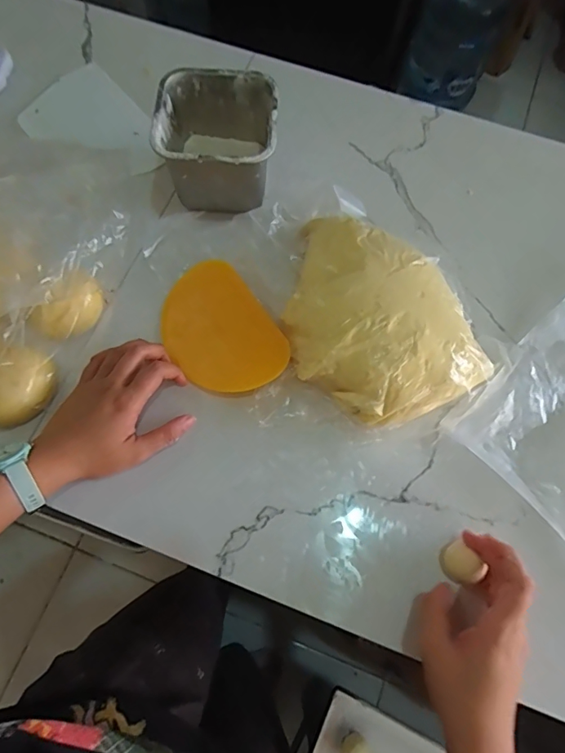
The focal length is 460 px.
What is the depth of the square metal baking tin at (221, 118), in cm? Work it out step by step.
Edges: (214, 69), (214, 212)
Physical size ≈ 15.0 cm
Size in the image = 212 - 69 = 143 px
Distance = focal length × physical size / size in the image = 460 × 15.0 / 143 = 48.3 cm
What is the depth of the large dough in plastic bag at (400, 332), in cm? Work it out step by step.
Edges: (314, 219), (418, 417)
Physical size ≈ 21.1 cm
Size in the image = √((418 - 314)² + (417 - 219)²) = 224 px
Distance = focal length × physical size / size in the image = 460 × 21.1 / 224 = 43.3 cm
